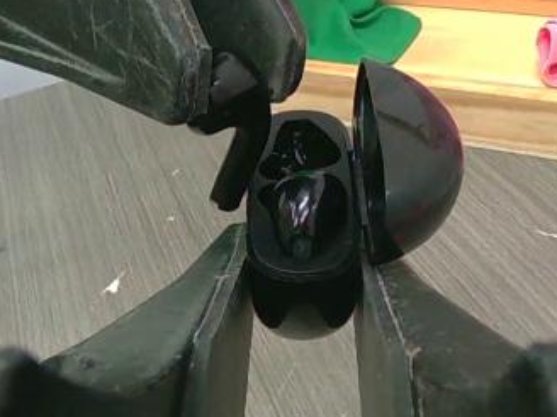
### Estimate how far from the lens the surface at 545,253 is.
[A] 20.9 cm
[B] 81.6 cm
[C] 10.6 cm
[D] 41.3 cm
[D]

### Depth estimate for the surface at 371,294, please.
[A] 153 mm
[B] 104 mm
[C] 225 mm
[B]

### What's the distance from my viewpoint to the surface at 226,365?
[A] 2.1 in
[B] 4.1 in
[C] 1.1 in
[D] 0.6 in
[B]

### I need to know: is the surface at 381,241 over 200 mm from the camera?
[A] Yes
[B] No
[B]

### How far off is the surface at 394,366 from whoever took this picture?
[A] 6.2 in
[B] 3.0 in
[B]

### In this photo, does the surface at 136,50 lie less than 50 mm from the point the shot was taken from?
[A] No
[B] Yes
[A]

